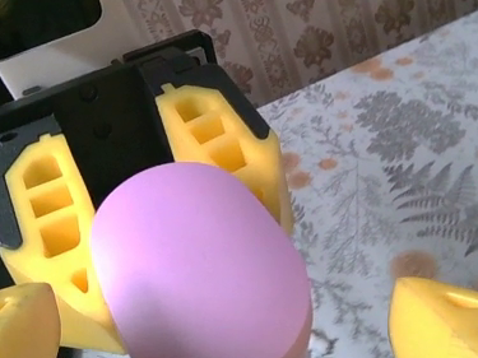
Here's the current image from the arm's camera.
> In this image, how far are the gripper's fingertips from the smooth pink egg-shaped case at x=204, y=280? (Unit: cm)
0.6 cm
